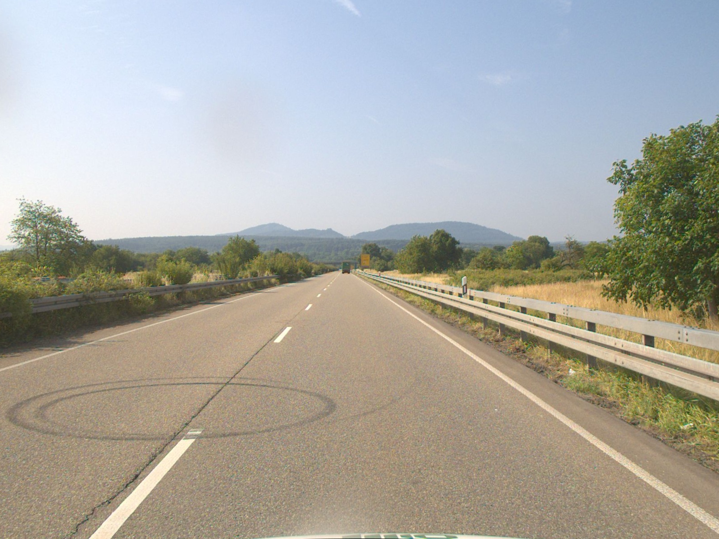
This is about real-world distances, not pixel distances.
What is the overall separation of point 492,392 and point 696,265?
15927 mm

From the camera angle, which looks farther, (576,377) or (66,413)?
(576,377)

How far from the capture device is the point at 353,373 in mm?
10605

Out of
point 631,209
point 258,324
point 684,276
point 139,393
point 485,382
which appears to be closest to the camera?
point 139,393

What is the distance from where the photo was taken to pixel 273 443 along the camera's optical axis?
6.42 metres

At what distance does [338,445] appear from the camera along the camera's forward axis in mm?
6396

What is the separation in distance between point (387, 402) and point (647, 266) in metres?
18.6

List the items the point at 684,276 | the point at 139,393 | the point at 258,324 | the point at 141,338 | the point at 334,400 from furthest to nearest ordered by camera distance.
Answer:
1. the point at 684,276
2. the point at 258,324
3. the point at 141,338
4. the point at 139,393
5. the point at 334,400

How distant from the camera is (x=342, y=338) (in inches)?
625

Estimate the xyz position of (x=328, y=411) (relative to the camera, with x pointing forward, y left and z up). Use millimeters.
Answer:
(7907, 337, -1472)

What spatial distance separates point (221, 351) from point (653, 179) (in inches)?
686

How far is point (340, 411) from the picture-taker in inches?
309

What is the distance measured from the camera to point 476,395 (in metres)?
8.87

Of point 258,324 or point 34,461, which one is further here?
point 258,324

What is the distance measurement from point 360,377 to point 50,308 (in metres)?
9.83

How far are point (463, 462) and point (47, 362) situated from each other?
8415 millimetres

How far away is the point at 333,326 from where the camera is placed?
18927 mm

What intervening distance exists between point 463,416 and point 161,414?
10.4 ft

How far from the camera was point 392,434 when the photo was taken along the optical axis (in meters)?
6.83

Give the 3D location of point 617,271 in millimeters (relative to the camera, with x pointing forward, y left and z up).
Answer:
(26593, -9466, -87)

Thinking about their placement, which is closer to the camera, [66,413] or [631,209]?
[66,413]

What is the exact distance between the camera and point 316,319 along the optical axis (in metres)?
21.8

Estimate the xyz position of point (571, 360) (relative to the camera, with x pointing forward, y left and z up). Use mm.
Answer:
(11673, -3411, -1396)
